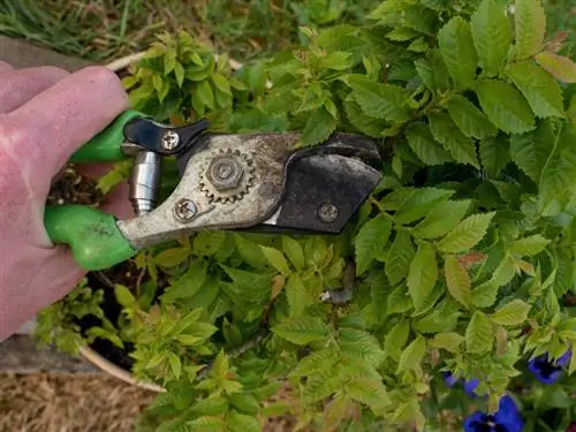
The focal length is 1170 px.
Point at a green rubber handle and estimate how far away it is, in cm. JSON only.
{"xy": [88, 235], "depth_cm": 42.5}
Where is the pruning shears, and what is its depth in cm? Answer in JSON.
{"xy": [216, 187], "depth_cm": 42.6}
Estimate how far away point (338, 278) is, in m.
0.445
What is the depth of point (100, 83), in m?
0.420
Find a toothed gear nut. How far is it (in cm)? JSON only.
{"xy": [227, 176], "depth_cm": 42.6}
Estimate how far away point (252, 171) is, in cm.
42.9
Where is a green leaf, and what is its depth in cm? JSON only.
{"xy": [459, 51], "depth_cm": 38.7}
